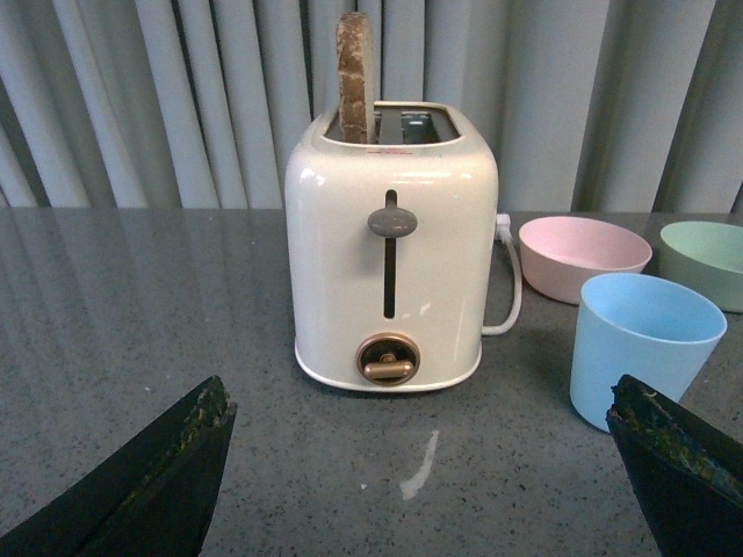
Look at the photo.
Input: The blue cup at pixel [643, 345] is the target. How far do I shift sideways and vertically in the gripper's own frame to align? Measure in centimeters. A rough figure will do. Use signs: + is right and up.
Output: (13, -8)
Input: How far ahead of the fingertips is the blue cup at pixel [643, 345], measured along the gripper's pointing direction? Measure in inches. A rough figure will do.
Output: 5
